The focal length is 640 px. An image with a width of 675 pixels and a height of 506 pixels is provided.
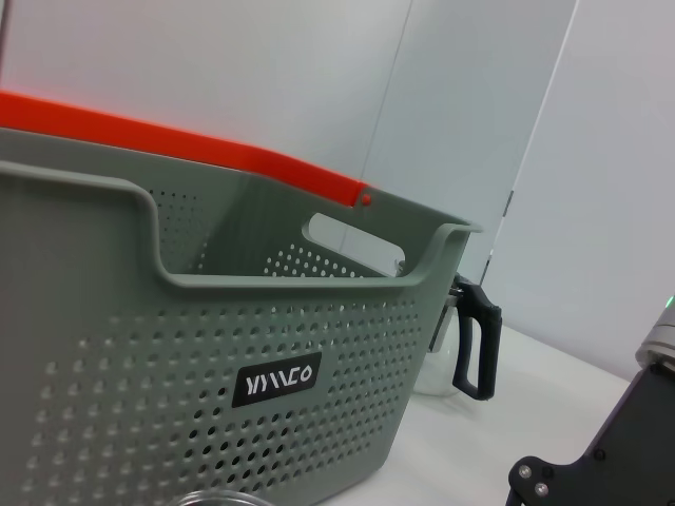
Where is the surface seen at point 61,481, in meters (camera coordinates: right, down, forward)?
(-0.108, 0.090, 0.262)

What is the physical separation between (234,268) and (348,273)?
0.384 feet

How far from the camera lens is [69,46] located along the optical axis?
0.454m

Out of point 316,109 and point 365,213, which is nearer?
point 365,213

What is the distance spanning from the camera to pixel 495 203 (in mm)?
1005

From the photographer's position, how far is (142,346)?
264 mm

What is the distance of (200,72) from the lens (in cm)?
53.7

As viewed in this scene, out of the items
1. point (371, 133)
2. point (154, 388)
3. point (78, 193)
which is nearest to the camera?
point (78, 193)

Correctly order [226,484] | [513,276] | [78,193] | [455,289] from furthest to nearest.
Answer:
[513,276]
[455,289]
[226,484]
[78,193]

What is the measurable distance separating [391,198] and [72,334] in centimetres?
31.7

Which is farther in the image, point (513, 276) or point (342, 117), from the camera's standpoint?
point (513, 276)

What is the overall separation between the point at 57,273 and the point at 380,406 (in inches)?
9.89

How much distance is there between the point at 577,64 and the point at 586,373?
46.0 cm

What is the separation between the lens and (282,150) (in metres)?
0.631

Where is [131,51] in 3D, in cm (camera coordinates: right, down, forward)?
(-15.0, -15.6, 48.8)

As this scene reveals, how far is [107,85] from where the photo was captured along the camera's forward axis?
48.4 cm

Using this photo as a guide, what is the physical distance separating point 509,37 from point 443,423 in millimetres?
541

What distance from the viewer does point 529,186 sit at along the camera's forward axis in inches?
40.06

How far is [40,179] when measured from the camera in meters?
0.209

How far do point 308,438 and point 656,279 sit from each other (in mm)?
723

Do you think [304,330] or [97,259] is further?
[304,330]

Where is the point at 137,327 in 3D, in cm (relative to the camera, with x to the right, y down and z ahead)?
(-7.7, 2.8, 25.8)

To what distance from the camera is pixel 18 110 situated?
17.27 inches
